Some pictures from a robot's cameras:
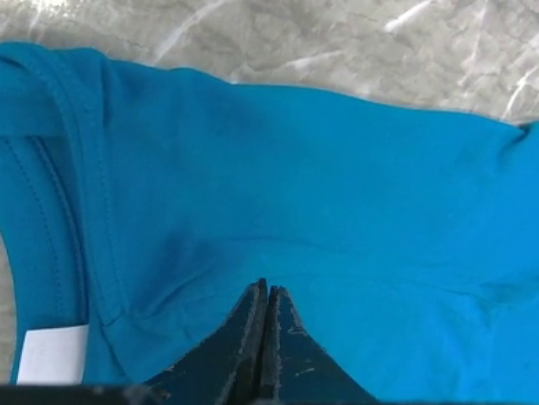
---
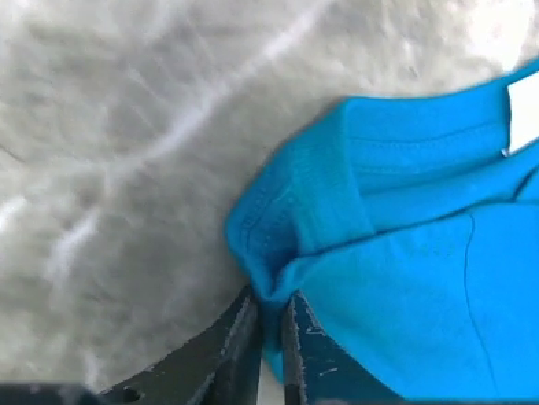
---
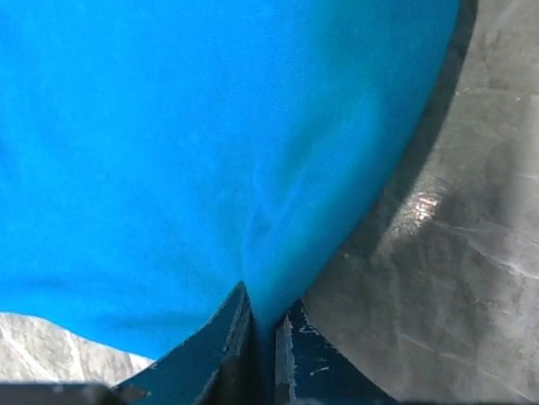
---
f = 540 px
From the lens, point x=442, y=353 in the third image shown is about 5.5 in away.
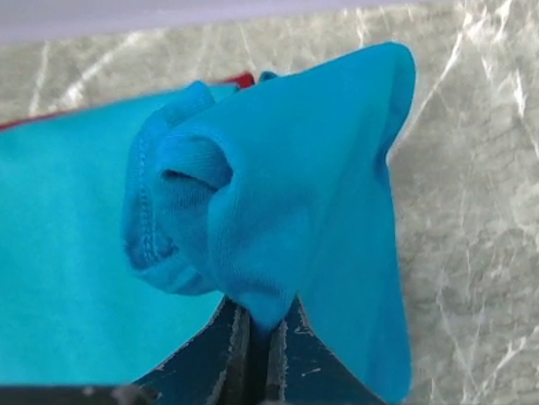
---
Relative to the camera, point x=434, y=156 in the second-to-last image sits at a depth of 5.4 in.
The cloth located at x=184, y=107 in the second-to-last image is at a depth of 6.2 in.
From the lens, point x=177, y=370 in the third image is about 3.4 in away.
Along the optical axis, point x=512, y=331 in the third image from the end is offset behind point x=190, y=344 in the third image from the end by 3.6 in.
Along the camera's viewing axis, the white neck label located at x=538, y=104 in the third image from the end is 6.9 in out.
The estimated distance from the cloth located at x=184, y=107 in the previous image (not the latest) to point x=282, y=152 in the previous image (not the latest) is 1.5 in.
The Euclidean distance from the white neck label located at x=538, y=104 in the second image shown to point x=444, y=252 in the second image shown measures 2.3 in.
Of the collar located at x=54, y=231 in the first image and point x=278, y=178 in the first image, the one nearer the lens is the collar located at x=54, y=231 in the first image.
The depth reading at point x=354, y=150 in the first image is 8.8 in.
